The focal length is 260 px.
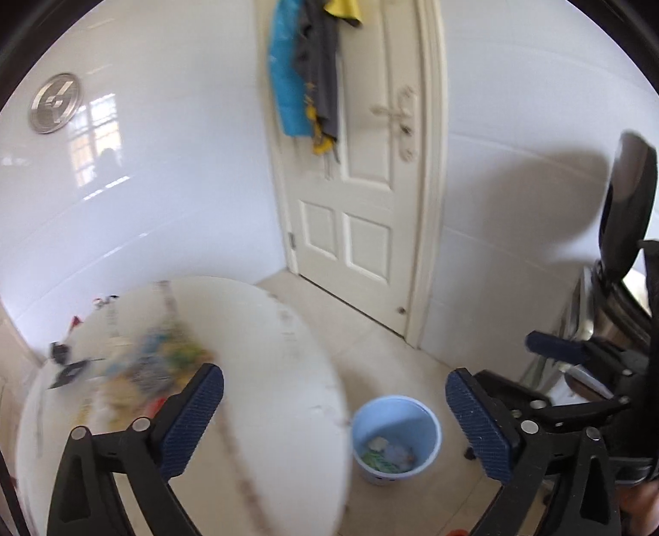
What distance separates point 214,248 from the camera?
1297 mm

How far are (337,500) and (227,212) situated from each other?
4.358ft

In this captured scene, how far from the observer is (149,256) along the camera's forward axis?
1052 mm

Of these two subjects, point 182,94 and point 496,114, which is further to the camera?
point 182,94

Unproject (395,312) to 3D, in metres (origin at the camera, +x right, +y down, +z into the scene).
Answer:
(0.278, 0.186, 1.106)

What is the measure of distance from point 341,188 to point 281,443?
979 mm

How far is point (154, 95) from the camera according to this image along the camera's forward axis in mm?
796

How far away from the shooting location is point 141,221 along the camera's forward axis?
3.200 feet

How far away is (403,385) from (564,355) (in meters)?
0.90

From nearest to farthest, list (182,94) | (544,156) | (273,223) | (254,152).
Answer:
(544,156) < (182,94) < (254,152) < (273,223)

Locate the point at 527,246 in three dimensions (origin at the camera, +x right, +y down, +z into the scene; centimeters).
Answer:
(52.4, -6.7, 58.2)

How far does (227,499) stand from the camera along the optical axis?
140 millimetres

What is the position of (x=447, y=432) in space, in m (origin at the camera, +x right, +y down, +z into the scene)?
(0.392, 0.539, 0.718)

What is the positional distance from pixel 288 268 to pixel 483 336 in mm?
1174

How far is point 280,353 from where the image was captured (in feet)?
0.90

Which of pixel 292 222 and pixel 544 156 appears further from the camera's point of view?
pixel 292 222

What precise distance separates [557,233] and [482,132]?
31.9cm

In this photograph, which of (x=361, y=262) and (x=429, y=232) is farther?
(x=361, y=262)

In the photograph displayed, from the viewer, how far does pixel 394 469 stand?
0.63 meters

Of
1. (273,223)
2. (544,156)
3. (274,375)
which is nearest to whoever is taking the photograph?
(274,375)

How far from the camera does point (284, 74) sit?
85.5 centimetres

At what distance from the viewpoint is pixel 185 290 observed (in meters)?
0.40

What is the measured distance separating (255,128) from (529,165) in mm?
1199
